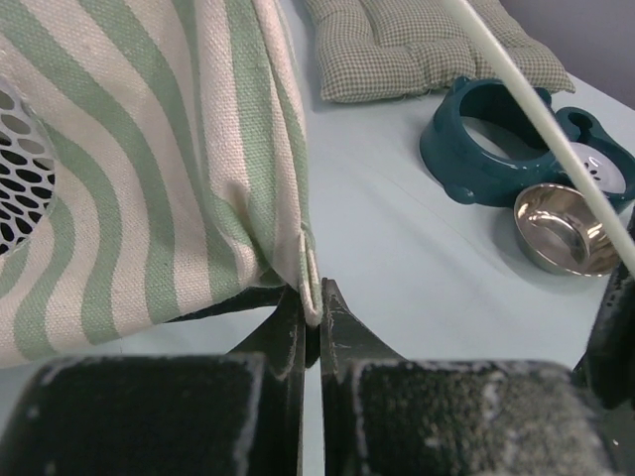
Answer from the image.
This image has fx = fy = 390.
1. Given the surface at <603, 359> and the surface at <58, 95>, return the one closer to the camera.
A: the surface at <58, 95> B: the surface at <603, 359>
B: the surface at <603, 359>
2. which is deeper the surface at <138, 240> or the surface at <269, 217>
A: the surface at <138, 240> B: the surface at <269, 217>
A: the surface at <138, 240>
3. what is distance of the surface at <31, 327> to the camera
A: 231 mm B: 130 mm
B: 130 mm
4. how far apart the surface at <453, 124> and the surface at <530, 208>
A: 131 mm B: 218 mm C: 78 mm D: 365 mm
A: 131 mm
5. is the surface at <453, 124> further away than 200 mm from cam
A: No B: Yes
B: Yes
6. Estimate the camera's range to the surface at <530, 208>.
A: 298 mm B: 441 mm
B: 441 mm
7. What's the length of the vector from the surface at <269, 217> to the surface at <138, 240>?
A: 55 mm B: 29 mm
A: 55 mm
